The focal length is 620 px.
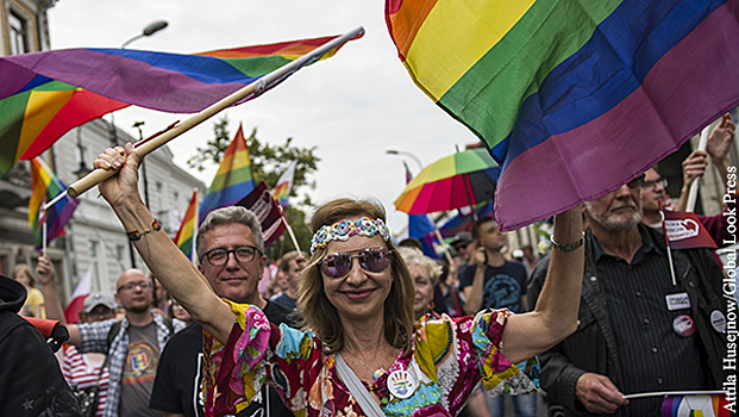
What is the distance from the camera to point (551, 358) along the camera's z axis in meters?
3.42

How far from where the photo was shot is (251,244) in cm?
322

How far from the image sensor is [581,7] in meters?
1.99

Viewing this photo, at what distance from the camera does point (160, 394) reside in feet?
10.0

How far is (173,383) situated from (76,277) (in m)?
24.5

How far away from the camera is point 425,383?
2367 mm

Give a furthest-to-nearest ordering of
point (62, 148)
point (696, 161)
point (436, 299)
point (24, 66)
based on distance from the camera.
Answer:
point (62, 148)
point (436, 299)
point (696, 161)
point (24, 66)

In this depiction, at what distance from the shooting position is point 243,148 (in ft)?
21.1

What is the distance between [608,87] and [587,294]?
5.49 feet

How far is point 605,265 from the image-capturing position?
136 inches

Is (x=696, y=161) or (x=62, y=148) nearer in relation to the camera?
(x=696, y=161)

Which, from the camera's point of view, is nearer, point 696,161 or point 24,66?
point 24,66

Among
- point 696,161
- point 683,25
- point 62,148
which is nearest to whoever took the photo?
point 683,25

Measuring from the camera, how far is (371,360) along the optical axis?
2486 millimetres

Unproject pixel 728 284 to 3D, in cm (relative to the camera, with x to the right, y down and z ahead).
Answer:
(190, 40, 326)

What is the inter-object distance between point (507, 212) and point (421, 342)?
792 millimetres

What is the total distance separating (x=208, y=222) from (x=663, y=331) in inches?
96.2

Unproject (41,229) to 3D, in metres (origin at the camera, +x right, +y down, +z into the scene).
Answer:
(-3.40, 0.22, 6.38)

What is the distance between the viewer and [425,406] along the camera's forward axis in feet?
7.55

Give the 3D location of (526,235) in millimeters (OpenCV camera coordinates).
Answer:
(11354, 1935, 44531)

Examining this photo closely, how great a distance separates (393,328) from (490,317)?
42 centimetres

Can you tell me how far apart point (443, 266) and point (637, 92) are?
19.0 feet

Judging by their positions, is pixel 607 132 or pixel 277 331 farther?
pixel 277 331
